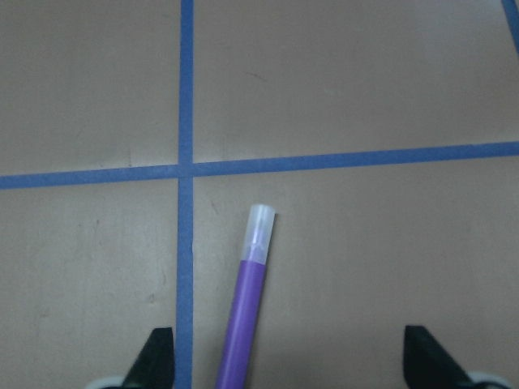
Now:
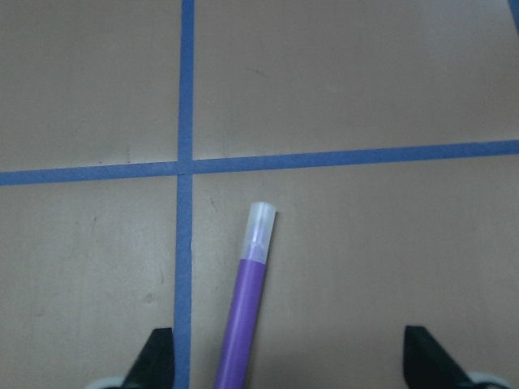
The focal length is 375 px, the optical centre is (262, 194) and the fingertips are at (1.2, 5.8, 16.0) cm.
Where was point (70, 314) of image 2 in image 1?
[75, 315]
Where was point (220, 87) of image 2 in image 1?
[219, 93]
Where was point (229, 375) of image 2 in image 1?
[230, 374]
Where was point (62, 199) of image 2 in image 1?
[64, 202]
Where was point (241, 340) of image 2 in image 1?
[242, 339]
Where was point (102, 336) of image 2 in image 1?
[106, 336]
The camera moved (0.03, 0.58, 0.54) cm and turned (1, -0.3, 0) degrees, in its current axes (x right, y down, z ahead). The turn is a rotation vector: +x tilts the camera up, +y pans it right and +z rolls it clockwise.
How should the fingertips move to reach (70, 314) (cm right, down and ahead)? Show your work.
Same point in image 1: (75, 315)
Lens distortion: small
With the camera's turn undone = (75, 315) rotated by (-1, 0.3, 0) degrees = (76, 322)
Disparity in y = 322 - 314 = 8 px, too small to triangulate
Estimated depth ~ 19.5 cm
Right of the camera = (x - centre x) * depth / focal length = (70 - 262) * 19.5 / 375 = -10.0 cm
Down from the camera = (y - centre y) * depth / focal length = (314 - 194) * 19.5 / 375 = 6.2 cm
Offset = (right, down, depth) - fingertips = (-10.0, 6.2, 19.5) - (1.2, 5.8, 16.0) = (-11.2, 0.4, 3.5) cm
Is that point where the fingertips would close? no
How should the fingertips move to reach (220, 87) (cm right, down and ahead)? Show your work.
Same point in image 1: (219, 93)
Lens distortion: small, but there's too little parallax to triangulate reliably
Estimated depth ~ 24.2 cm
Right of the camera = (x - centre x) * depth / focal length = (220 - 262) * 24.2 / 375 = -2.7 cm
Down from the camera = (y - centre y) * depth / focal length = (87 - 194) * 24.2 / 375 = -6.9 cm
Offset = (right, down, depth) - fingertips = (-2.7, -6.9, 24.2) - (1.2, 5.8, 16.0) = (-3.9, -12.7, 8.2) cm
Is that point where the fingertips would close? no
